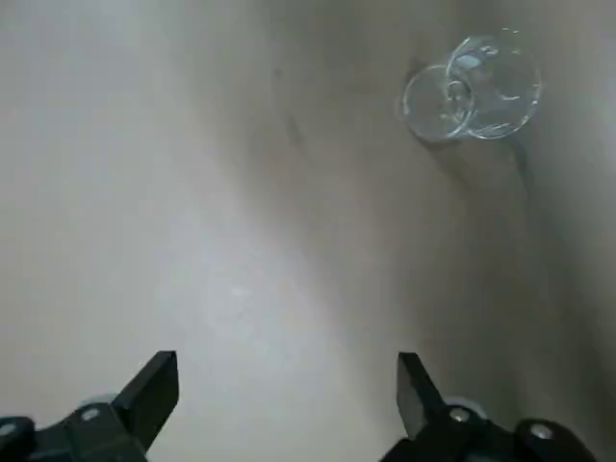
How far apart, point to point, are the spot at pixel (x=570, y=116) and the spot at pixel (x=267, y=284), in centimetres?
Straight line: 43.6 centimetres.
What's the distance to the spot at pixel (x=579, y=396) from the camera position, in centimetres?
Close to 55.2 centimetres.
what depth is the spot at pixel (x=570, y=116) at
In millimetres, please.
Approximately 468 millimetres.
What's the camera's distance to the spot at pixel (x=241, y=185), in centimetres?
About 43.3 centimetres from the camera.
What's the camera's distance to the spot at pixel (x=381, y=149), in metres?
Around 0.446 metres.
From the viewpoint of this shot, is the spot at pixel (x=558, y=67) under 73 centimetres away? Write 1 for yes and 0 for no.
1
